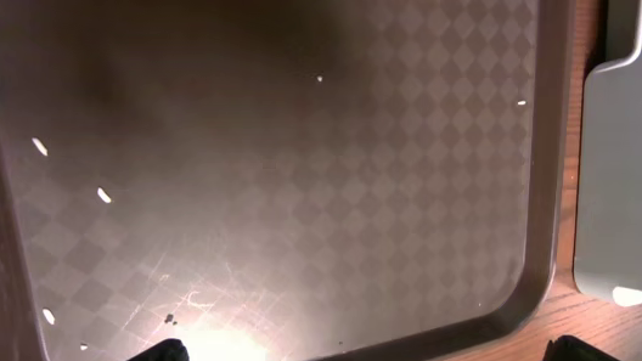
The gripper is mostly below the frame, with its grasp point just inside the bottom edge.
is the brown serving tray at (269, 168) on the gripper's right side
nope

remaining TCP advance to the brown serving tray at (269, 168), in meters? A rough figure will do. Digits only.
0.11

